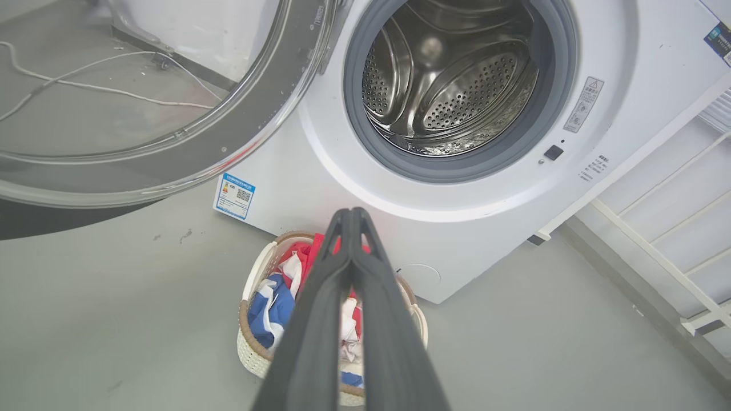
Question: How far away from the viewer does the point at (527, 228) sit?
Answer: 54.1 cm

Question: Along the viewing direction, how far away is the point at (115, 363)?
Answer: 39.8 cm

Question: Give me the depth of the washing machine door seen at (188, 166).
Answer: 28.1 cm

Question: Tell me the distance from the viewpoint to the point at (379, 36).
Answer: 71.2 cm

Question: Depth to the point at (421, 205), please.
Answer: 55.9 cm

